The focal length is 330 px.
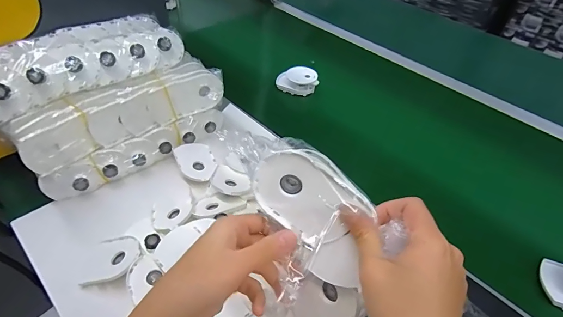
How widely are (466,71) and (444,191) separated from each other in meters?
1.21

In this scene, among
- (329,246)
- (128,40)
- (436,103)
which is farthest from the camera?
(436,103)

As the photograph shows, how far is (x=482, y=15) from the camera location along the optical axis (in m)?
1.91

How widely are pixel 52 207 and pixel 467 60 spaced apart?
2328mm

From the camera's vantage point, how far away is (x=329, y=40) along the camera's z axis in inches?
48.00

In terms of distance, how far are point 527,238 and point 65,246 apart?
4.304 feet

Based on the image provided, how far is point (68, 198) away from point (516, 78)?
7.695 ft

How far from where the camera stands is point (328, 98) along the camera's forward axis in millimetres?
1346

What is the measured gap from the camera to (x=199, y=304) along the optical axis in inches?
9.15

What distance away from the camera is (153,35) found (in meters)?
0.49

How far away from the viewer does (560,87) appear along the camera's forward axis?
1865 mm

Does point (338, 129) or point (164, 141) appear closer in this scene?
point (164, 141)

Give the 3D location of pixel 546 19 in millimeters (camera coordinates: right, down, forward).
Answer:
(1399, -730, 1764)

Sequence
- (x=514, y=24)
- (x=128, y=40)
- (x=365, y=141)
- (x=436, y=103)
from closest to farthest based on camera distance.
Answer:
(x=128, y=40), (x=436, y=103), (x=365, y=141), (x=514, y=24)

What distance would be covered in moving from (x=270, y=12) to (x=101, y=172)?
0.83m

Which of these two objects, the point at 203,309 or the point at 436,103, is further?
the point at 436,103

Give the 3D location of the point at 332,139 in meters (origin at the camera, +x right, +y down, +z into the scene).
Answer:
(0.216, -0.081, 1.403)

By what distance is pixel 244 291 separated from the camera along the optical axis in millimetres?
273

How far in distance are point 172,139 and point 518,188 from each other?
116.6 cm

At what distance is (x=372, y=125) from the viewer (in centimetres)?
134.1

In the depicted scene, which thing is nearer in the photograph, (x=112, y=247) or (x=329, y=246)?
(x=329, y=246)

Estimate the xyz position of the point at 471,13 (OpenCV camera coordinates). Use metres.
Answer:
(1.097, -0.836, 1.935)

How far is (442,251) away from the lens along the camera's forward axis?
0.682 feet
